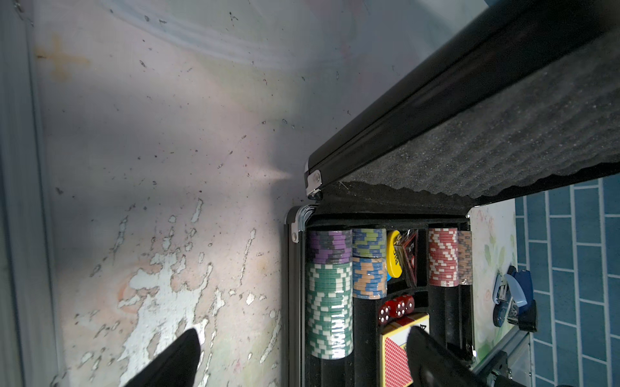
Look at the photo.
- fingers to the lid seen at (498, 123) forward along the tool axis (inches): 1.5
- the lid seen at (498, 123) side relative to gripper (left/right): right
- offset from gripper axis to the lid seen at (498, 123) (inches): right 3.3 and up 2.9
